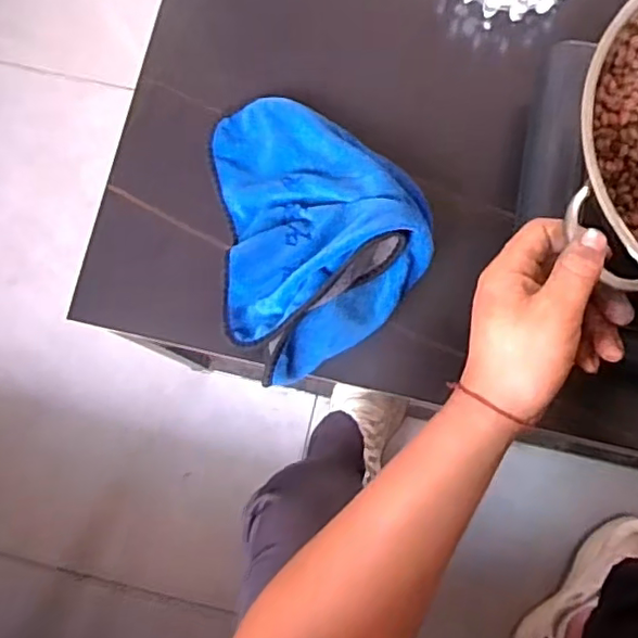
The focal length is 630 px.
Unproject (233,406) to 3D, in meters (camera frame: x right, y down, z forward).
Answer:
(-0.136, 0.139, 1.007)

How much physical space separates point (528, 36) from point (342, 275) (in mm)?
338

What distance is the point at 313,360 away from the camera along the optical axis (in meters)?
0.55

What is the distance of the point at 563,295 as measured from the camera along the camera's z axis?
357mm

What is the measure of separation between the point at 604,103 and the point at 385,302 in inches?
8.81

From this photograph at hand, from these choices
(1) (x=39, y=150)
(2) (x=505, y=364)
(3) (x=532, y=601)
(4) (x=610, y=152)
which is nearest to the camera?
(2) (x=505, y=364)

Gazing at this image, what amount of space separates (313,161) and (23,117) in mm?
709

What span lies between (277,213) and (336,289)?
0.10 m

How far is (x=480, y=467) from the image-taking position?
380mm

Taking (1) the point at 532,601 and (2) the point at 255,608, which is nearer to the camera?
(2) the point at 255,608

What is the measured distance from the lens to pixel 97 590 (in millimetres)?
916

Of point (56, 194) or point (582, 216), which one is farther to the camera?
point (56, 194)

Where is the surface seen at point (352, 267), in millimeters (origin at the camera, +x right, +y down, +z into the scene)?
(27, -42, 520)

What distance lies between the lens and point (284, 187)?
0.56 metres

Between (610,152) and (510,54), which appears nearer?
(610,152)

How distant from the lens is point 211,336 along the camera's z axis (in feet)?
2.10

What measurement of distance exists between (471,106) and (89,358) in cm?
70.2

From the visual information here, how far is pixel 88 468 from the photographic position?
39.19 inches

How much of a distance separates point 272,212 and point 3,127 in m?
0.70

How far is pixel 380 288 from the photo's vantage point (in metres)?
0.55

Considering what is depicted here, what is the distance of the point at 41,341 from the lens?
1.02 m

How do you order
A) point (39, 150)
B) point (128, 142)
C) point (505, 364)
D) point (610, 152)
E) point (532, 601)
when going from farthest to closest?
point (39, 150) > point (532, 601) > point (128, 142) > point (610, 152) > point (505, 364)

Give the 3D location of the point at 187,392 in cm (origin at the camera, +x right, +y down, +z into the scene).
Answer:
(-20.9, 11.6, 100.2)
